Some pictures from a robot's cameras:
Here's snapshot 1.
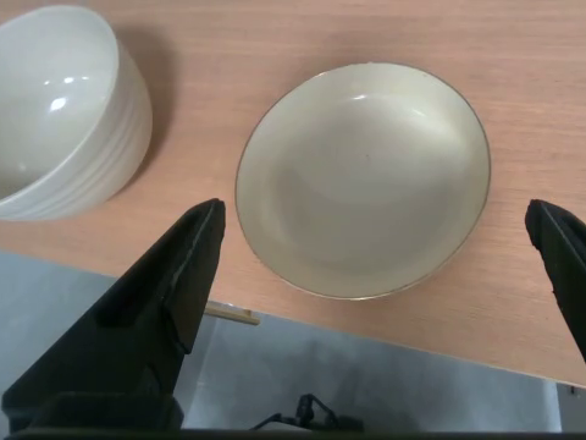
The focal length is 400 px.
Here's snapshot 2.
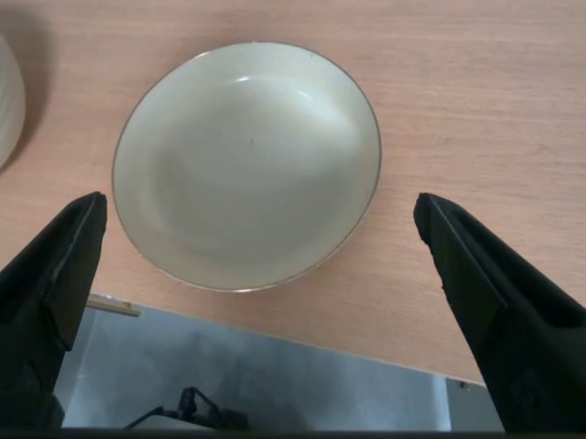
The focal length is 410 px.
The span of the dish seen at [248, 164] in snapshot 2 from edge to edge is 15 centimeters.
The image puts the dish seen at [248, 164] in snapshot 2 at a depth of 23 centimeters.
